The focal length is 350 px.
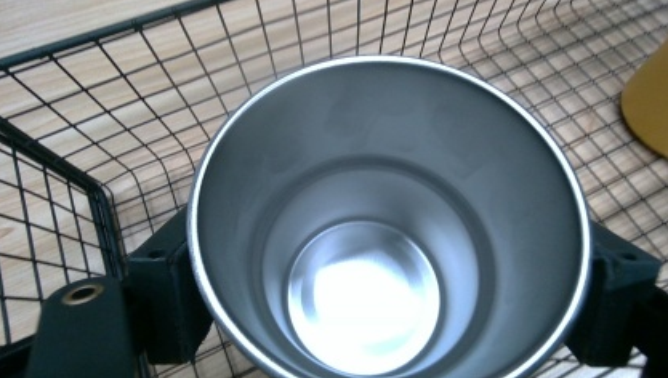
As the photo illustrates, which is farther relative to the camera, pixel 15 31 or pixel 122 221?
pixel 15 31

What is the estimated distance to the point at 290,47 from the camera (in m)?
0.200

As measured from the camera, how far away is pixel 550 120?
177mm

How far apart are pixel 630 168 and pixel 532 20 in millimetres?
102

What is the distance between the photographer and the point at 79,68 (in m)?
0.198

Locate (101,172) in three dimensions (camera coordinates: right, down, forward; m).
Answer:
(-0.115, -0.008, 0.171)

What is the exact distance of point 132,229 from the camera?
159mm

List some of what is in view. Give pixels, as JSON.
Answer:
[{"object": "plain stainless-steel cup", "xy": [388, 221]}]

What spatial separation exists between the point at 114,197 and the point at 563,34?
258 mm

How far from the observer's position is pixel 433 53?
0.639 ft

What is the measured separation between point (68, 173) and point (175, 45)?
98mm

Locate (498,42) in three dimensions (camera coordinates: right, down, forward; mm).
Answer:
(94, -84, 197)

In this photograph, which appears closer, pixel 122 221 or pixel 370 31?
pixel 122 221

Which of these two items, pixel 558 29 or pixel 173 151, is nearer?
pixel 173 151

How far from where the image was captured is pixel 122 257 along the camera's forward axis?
154mm

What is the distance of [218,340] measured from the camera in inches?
5.51

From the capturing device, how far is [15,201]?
0.545 ft
